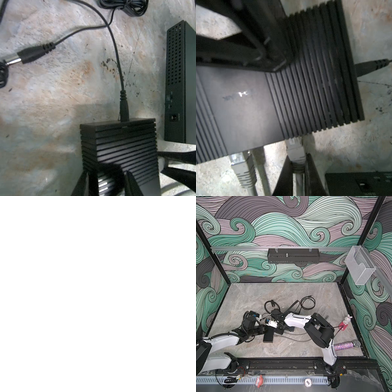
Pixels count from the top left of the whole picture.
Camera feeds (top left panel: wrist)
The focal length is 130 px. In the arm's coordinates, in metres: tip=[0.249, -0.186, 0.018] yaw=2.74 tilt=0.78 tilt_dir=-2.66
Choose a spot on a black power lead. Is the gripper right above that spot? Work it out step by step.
Black power lead: pixel (124, 108)
Where the gripper would land: (104, 178)
Error right in the picture: about 0.022 m
Error up in the picture: about 0.050 m
Picture right, in the arm's axes = (cos(yaw), sin(yaw)) = (cos(2.74), sin(2.74)) = (-0.920, 0.391)
Picture up, in the arm's axes = (-sin(yaw), cos(yaw)) = (-0.391, -0.920)
Move = error right * picture right + error up * picture up = 0.022 * (-0.920, 0.391) + 0.050 * (-0.391, -0.920) = (-0.040, -0.037) m
Target = tip + move = (0.249, -0.186) + (-0.040, -0.037) = (0.209, -0.223) m
Length of the move = sqrt((-0.040)^2 + (-0.037)^2) = 0.054 m
Lined up (within 0.02 m)? 0.054 >= 0.02, so no
